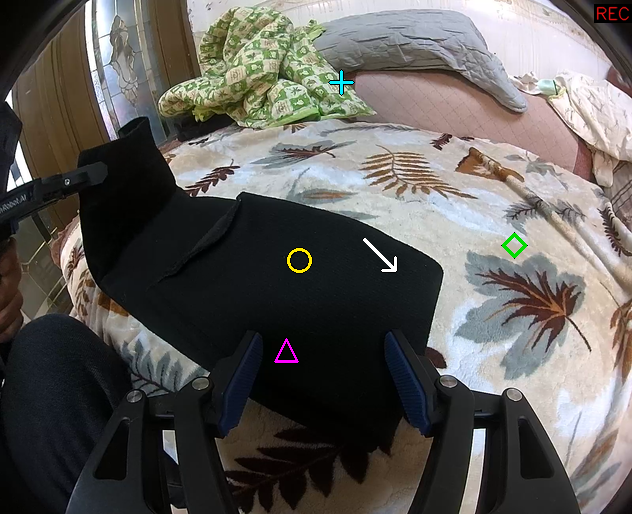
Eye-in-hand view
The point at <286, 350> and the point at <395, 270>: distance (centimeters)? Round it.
About 8 cm.
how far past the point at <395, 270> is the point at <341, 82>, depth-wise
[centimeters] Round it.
About 32 cm.
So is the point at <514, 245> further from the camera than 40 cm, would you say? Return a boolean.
False
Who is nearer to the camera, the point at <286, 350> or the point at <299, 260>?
The point at <286, 350>.
